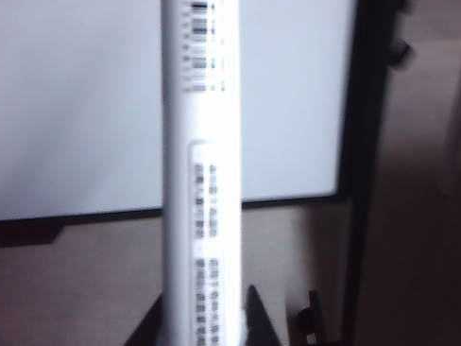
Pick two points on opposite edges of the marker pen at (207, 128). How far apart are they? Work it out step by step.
Actual size ≈ 1.4 cm
Edge pixels: (162, 128), (240, 129)
Apparent size = √((240 - 162)² + (129 - 128)²) = 78 px
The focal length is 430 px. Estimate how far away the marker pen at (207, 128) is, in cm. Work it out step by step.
Depth = focal length · actual size / apparent size = 430 · 1.4 / 78 = 7.7 cm
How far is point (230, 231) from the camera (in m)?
0.08
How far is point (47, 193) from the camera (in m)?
0.47
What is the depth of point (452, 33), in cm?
245.4
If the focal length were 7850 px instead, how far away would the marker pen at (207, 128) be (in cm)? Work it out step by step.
Depth = focal length · actual size / apparent size = 7850 · 1.4 / 78 = 140.9 cm
